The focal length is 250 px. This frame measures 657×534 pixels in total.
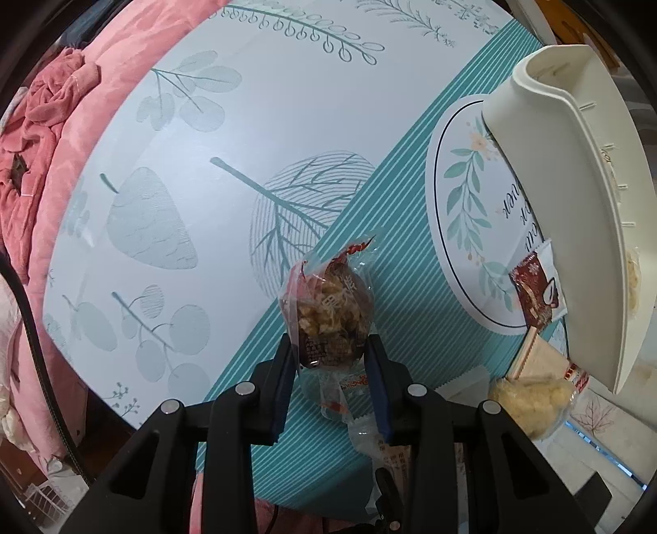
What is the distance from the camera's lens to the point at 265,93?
0.393ft

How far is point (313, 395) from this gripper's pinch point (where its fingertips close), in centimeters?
3.7

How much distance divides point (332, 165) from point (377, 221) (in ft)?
0.13

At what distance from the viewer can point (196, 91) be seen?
0.375 ft

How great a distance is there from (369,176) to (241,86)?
10.0 centimetres

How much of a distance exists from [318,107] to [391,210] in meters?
0.07

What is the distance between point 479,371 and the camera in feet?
0.48

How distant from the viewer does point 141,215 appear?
122 mm

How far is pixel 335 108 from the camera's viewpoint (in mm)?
125

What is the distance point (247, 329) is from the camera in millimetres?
138

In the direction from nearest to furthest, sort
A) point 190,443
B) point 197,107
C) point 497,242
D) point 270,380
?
1. point 190,443
2. point 270,380
3. point 197,107
4. point 497,242

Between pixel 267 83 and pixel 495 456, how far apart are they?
203 millimetres

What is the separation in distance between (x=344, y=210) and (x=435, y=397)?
0.10m

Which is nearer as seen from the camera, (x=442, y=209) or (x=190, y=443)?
(x=190, y=443)

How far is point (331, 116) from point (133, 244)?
14.4 cm

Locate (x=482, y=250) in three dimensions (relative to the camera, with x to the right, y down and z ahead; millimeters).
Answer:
(103, -19, 144)

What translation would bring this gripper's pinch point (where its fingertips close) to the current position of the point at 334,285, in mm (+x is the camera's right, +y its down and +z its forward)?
(3, -32, -13)

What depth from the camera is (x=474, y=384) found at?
13.9 cm

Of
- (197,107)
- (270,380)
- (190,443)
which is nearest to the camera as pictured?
(190,443)

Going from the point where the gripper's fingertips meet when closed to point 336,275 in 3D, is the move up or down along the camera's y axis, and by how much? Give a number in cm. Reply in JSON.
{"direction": "up", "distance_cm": 3.7}

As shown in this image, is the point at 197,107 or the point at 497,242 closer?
the point at 197,107

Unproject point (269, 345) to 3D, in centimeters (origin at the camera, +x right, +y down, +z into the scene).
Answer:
(-3.3, 3.9, 14.0)

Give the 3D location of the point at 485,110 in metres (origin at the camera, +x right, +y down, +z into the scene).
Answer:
(0.113, -0.119, 0.122)

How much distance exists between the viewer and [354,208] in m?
0.13

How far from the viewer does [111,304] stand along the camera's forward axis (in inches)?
4.98

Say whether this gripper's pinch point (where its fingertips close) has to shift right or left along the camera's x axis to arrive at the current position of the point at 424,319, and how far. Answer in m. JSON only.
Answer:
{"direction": "right", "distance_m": 0.061}

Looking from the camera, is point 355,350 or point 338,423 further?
point 338,423
